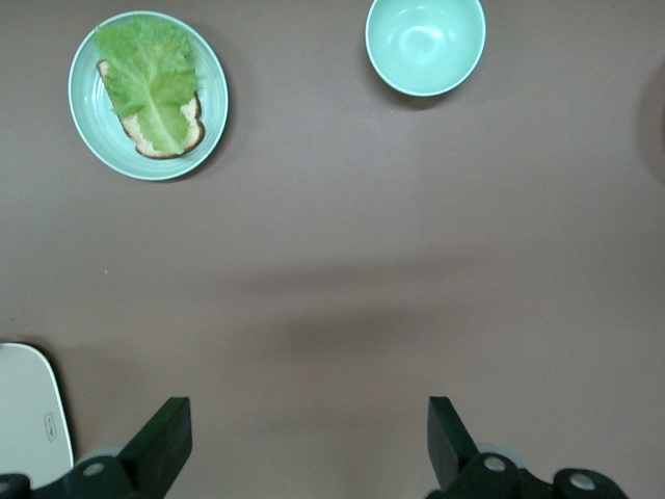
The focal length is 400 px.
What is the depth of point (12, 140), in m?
0.53
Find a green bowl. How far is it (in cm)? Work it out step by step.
Pixel: (426, 44)
Opposite edges: (367, 48), (482, 48)
Span in the image = 482 - 367 = 115 px
Physical span ≈ 13.1 cm
Distance from the camera = focal length × physical span / span in the image = 400 × 13.1 / 115 = 45.6 cm
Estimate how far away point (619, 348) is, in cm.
56.0
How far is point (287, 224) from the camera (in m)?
0.54
